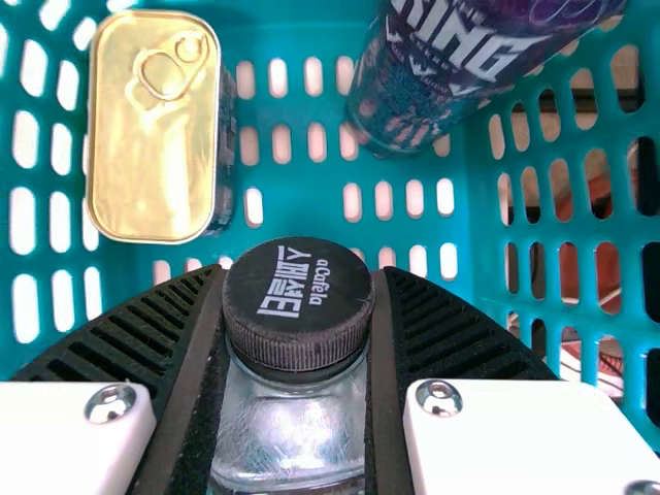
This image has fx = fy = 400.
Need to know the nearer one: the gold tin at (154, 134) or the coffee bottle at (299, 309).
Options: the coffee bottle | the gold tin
the coffee bottle
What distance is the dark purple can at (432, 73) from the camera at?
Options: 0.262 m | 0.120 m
0.120 m
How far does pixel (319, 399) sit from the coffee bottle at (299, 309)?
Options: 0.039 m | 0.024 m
0.024 m
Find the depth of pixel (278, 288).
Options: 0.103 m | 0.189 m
0.103 m
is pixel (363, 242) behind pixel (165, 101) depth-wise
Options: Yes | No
Yes
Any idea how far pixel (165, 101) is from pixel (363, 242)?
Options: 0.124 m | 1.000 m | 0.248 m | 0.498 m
0.124 m
